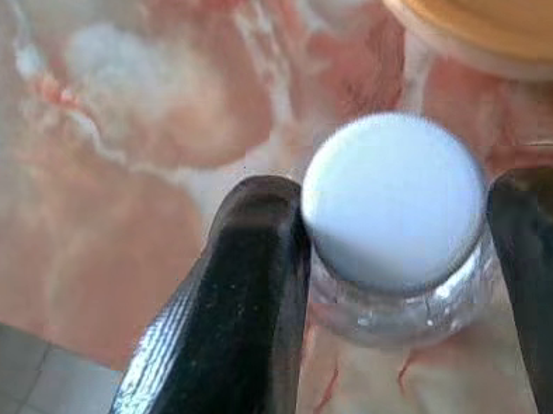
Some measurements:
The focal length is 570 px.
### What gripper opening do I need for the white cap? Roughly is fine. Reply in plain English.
I'd put it at 3 centimetres.

